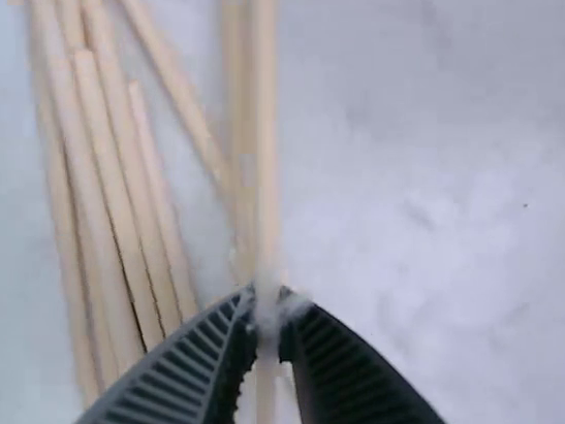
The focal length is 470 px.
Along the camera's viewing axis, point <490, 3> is 12 cm out.
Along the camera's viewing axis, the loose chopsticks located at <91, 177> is 13 cm out.
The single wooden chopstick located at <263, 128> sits 13 cm from the camera.
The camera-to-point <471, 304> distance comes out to 14 cm.
